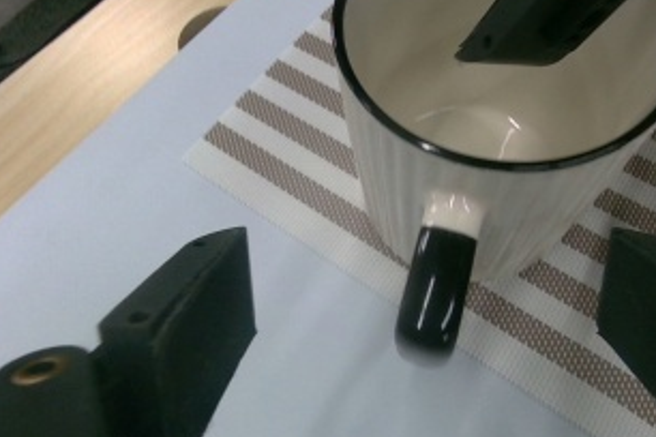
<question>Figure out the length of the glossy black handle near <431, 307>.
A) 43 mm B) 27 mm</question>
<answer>B</answer>
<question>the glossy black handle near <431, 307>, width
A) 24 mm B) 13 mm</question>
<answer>B</answer>
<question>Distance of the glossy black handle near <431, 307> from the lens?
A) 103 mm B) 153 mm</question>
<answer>A</answer>
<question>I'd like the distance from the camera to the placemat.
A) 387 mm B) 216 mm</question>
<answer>B</answer>
